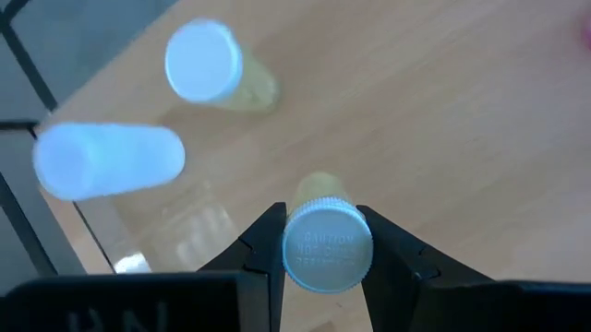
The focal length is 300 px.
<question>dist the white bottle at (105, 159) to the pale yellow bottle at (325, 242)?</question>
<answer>9.4 cm</answer>
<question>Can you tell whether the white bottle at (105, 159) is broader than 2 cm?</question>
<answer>yes</answer>
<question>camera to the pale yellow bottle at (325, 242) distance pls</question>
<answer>8.4 cm</answer>
